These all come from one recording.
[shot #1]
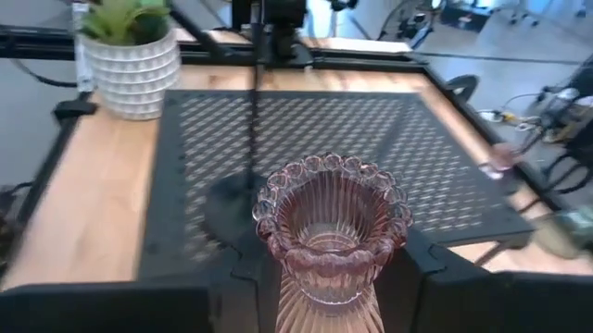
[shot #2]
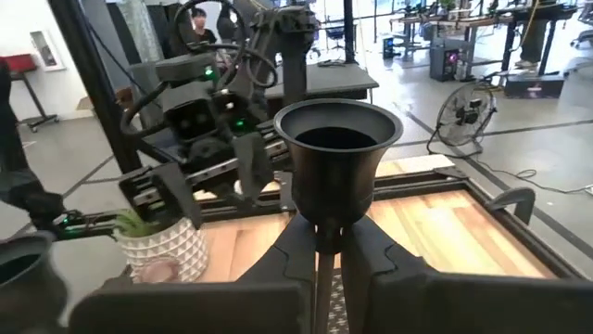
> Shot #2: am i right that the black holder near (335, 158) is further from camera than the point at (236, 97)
No
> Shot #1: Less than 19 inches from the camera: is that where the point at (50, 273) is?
Yes
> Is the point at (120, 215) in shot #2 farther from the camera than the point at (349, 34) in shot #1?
No
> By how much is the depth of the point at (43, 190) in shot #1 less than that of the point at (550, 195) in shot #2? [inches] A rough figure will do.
62 inches
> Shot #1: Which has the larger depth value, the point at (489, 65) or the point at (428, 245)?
The point at (489, 65)
